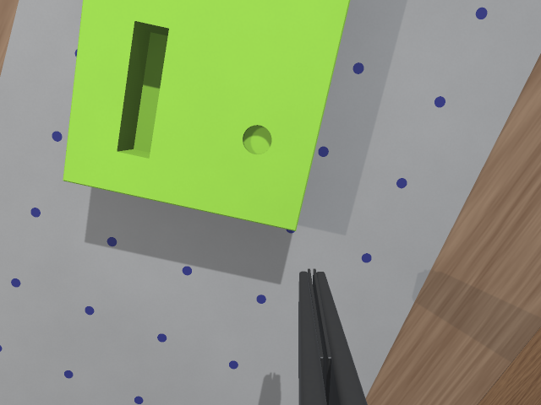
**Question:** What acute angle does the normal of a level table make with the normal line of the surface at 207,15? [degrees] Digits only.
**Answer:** 0

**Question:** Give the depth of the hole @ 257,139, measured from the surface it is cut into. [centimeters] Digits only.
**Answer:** 0.3

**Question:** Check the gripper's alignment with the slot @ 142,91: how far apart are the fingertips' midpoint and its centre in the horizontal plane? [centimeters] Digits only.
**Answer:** 8.7

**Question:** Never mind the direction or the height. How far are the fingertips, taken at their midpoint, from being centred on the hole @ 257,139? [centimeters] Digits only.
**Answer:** 4.9

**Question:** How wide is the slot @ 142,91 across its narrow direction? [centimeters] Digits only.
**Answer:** 1.2

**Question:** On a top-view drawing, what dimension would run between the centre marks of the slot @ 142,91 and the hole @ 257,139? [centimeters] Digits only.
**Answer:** 4.5

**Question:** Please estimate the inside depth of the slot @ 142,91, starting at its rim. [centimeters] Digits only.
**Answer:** 1.7

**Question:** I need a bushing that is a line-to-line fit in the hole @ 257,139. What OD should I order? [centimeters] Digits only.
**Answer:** 1.1

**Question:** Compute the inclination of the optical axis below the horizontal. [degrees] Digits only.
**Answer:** 79

